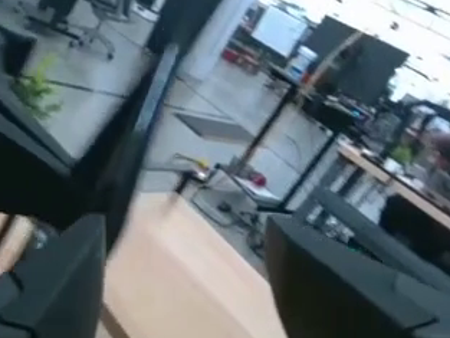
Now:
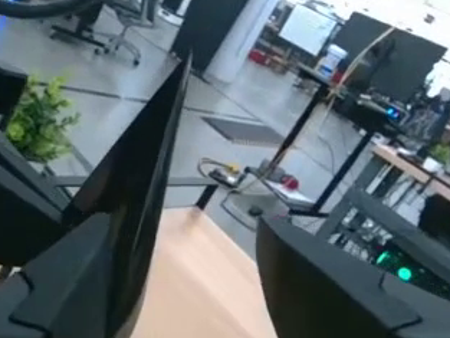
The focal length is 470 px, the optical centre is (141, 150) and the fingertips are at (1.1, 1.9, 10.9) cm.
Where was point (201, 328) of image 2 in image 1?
[185, 303]
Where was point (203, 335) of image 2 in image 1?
[187, 310]
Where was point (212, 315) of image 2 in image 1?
[194, 292]
